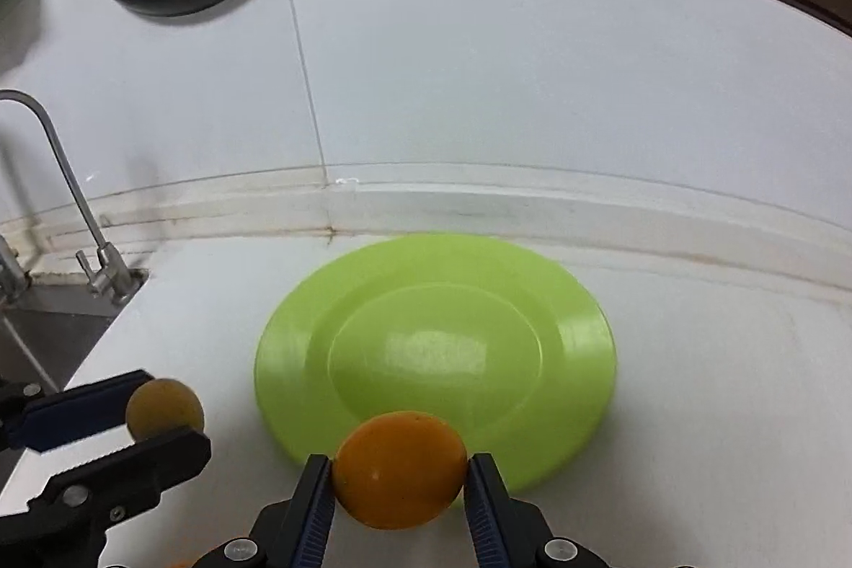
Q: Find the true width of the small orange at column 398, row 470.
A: 1.4 inches
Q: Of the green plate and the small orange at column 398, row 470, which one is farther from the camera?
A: the green plate
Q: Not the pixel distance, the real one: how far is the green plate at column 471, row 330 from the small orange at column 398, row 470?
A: 7.4 inches
